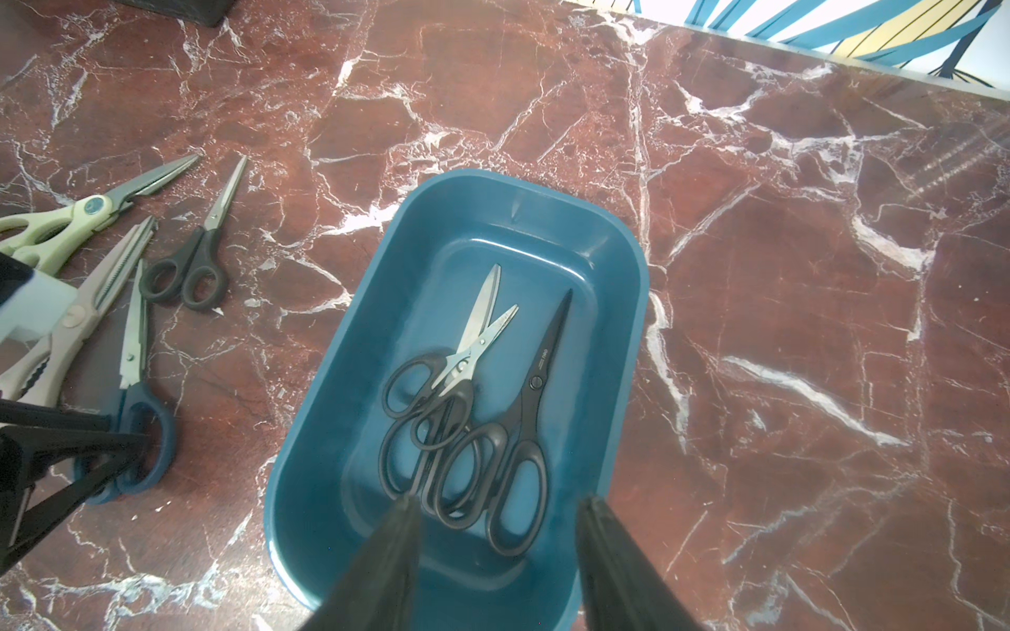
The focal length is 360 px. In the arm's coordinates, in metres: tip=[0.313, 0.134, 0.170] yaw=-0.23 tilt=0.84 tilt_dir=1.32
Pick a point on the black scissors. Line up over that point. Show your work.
Black scissors: at (496, 476)
Spot straight below the gripper: (493, 484)
Offset right in the image ≈ 0.002 m
Offset up in the image ≈ 0.004 m
Image right, in the arm's axes = (cos(yaw), sin(yaw)) = (cos(-0.23), sin(-0.23)) = (0.974, -0.228)
Image up, in the arm's axes = (-sin(yaw), cos(yaw)) = (0.228, 0.974)
Move = offset right * image right + offset up * image up = 0.002 * (0.974, -0.228) + 0.004 * (0.228, 0.974) = (0.003, 0.003) m
Goal = tip + move = (0.313, 0.134) + (0.003, 0.003) = (0.316, 0.137) m
Distance to move = sqrt(0.003^2 + 0.003^2) = 0.004 m
Lined up already (within 0.02 m)? 0.004 < 0.02, so yes
